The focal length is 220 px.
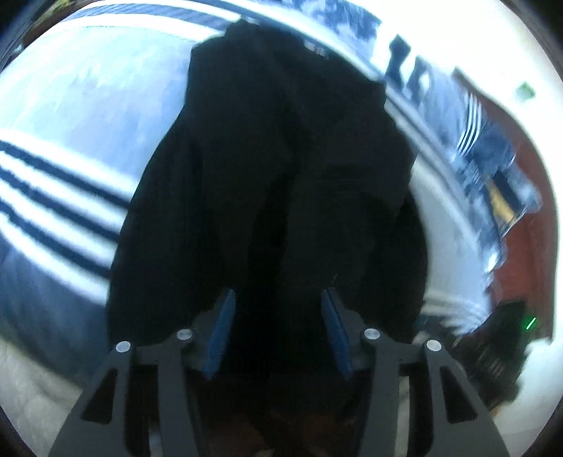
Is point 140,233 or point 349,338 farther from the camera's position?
point 140,233

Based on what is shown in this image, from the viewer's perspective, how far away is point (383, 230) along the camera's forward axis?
0.671 feet

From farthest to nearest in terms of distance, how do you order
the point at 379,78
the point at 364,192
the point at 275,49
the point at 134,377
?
1. the point at 379,78
2. the point at 275,49
3. the point at 364,192
4. the point at 134,377

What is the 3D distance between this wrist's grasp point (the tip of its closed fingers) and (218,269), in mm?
40

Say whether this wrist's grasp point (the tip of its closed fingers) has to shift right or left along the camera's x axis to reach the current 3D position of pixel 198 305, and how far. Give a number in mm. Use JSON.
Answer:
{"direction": "left", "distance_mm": 49}

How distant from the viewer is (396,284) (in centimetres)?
20.2

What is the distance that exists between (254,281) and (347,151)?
16.2 centimetres

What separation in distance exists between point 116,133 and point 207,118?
8.0 centimetres

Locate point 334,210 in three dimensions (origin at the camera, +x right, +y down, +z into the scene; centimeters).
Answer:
(4.8, -2.1, 17.8)

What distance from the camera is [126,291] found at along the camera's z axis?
108 millimetres

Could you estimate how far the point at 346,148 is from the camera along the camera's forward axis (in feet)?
0.679

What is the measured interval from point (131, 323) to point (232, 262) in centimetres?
8.0

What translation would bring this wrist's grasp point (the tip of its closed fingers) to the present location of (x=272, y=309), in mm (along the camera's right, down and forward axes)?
(-3, 15, 10)

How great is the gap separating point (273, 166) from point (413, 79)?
2.888 feet

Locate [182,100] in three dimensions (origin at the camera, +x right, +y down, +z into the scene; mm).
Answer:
(-90, -127, 160)

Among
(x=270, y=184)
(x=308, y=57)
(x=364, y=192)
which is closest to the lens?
(x=270, y=184)

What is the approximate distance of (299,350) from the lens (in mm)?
134

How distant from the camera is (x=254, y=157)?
0.166 m

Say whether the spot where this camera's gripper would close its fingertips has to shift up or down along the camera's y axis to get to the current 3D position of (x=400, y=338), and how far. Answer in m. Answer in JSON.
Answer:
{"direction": "down", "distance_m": 0.077}

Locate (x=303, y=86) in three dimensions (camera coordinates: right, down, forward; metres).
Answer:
(0.032, -0.187, 0.225)

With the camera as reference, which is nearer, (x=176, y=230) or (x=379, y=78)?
(x=176, y=230)

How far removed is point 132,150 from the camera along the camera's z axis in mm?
130

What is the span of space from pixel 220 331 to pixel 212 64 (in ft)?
0.845

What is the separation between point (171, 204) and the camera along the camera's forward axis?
134mm

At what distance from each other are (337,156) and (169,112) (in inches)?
6.49

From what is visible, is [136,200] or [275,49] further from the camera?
[275,49]

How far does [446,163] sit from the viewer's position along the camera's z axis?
605mm
